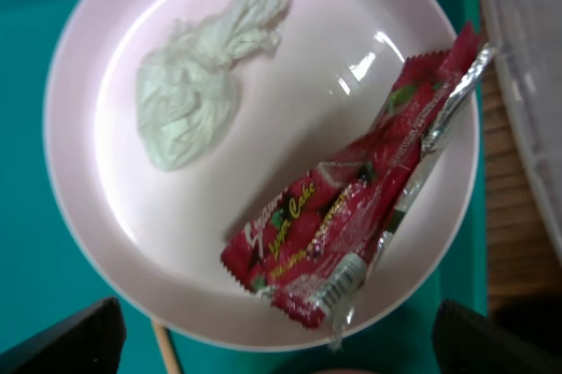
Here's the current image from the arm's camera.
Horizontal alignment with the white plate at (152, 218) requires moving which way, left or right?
left

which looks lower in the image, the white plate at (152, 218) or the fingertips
the fingertips

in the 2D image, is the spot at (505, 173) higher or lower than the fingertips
higher

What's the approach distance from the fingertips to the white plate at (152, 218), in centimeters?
8.3

